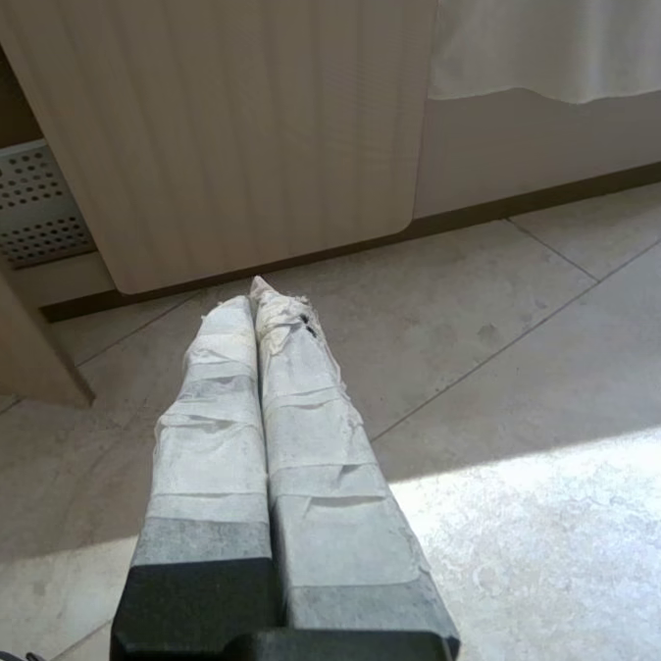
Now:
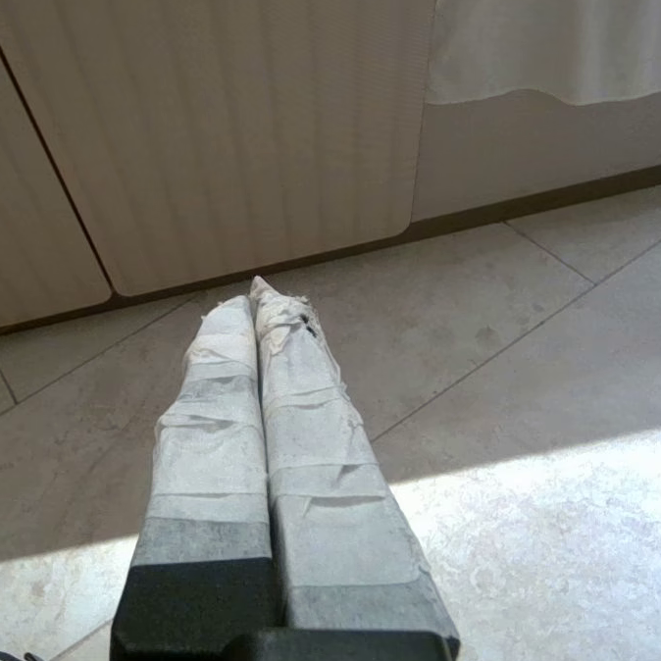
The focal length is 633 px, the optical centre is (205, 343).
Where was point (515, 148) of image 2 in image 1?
[517, 145]
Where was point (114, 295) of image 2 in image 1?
[116, 293]
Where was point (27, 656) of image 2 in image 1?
[29, 656]
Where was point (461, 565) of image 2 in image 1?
[463, 563]
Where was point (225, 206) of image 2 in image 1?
[226, 204]
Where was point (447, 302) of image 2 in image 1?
[449, 300]
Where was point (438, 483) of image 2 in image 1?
[441, 481]
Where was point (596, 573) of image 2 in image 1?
[600, 571]
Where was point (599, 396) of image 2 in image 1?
[602, 394]
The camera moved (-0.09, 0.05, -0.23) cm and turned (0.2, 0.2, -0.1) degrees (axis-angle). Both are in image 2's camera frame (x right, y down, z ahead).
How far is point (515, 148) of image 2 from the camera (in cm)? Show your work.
In image 1: (517, 145)
Lens distortion: small
Corrected for the turn = (517, 145) rotated by (-0.2, -0.2, 0.1) degrees = (514, 148)
Disparity in x = 514 - 515 = -1 px, too small to triangulate
Estimated depth ≈ 78.7 cm
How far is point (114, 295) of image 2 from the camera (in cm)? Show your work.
In image 1: (116, 293)
Lens distortion: small
Corrected for the turn = (116, 293) rotated by (-0.2, -0.2, 0.1) degrees = (114, 295)
Disparity in x = 114 - 114 = 0 px, too small to triangulate
Estimated depth ≈ 91.2 cm
